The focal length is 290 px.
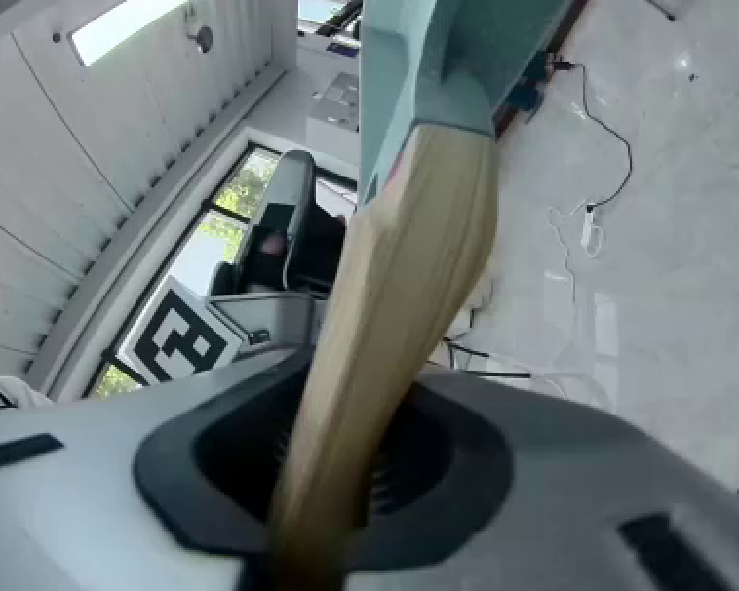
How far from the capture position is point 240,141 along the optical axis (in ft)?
8.938

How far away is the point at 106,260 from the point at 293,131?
2.271 metres

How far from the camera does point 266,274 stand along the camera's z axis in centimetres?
17.3

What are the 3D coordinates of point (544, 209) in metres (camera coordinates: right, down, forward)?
(1.095, -0.471, 1.657)

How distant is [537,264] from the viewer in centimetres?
162.8

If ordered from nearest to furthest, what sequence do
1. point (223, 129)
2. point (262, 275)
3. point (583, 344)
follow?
point (262, 275)
point (583, 344)
point (223, 129)

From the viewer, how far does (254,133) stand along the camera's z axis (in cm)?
274.1

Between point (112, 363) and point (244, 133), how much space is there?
8.826ft

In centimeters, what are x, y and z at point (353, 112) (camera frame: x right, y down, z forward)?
(-11.5, -172.4, 242.6)

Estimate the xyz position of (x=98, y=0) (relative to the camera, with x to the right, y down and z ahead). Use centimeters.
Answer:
(-153.4, -155.8, 67.7)

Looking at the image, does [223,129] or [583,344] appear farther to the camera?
[223,129]

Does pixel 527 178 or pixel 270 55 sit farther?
pixel 270 55

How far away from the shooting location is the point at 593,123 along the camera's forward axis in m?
1.286

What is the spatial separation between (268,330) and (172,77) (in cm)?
272.3

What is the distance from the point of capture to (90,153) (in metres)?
1.310

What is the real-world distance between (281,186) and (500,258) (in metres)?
2.150

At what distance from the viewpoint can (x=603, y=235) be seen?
1.160m

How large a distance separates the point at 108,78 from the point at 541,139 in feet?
10.173

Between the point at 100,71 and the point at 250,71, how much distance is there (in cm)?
205.0

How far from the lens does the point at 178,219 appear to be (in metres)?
2.363

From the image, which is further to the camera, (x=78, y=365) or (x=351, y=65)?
(x=351, y=65)

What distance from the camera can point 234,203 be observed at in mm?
2796

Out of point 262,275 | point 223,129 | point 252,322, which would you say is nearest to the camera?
point 252,322
